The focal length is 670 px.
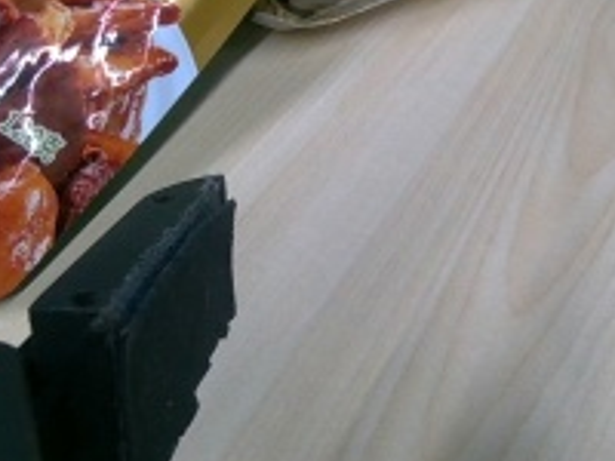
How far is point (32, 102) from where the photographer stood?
17.3 centimetres

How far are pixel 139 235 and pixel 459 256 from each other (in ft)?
0.308

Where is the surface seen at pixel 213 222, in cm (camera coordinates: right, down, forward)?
(-1.2, -0.1, 8.8)

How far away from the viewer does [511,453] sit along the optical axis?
13.3cm

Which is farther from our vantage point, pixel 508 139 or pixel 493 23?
pixel 493 23

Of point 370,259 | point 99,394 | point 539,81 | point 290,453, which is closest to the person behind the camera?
point 99,394

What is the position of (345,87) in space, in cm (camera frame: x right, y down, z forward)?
(1.1, -4.0, 18.7)

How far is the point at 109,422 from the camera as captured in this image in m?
0.071

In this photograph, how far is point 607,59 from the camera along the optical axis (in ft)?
0.607

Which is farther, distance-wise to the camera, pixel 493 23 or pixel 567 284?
pixel 493 23

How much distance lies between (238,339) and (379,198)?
0.158 ft

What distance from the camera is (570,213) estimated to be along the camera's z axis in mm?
160

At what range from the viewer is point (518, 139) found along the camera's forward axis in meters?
0.173

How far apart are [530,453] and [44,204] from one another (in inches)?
4.78

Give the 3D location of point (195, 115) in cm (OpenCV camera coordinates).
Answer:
(-3.0, -3.2, 18.6)

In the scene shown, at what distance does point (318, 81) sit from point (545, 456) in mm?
114

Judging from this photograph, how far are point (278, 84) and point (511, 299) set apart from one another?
3.50 inches

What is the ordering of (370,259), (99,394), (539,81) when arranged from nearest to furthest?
(99,394) → (370,259) → (539,81)

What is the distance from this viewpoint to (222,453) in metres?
0.140

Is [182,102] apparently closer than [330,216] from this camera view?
No

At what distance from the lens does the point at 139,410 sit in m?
0.073

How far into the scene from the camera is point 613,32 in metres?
0.191

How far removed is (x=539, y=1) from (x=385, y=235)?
0.099 m
